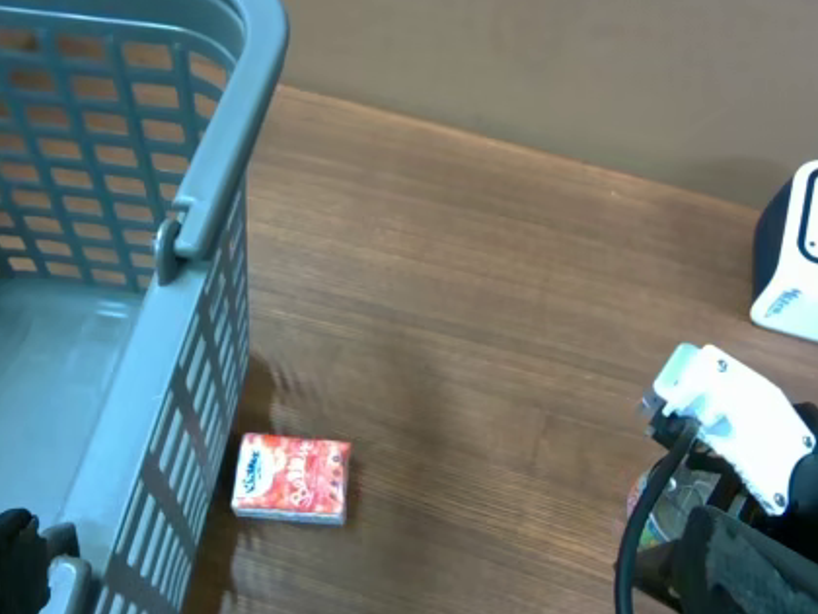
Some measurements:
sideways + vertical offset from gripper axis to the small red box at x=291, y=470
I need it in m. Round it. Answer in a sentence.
Aligning the claw with the small red box at x=291, y=470 in the gripper's frame takes 0.05 metres to the left and 0.20 metres down.

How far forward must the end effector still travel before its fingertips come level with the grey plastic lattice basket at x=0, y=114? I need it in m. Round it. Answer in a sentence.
The axial distance from the jaws to the grey plastic lattice basket at x=0, y=114 is 0.31 metres.

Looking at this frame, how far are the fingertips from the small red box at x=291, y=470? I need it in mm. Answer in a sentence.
The separation between the fingertips and the small red box at x=291, y=470 measures 328 millimetres.

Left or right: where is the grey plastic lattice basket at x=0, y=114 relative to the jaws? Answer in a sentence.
To grasp the grey plastic lattice basket at x=0, y=114, the jaws have to slide left.

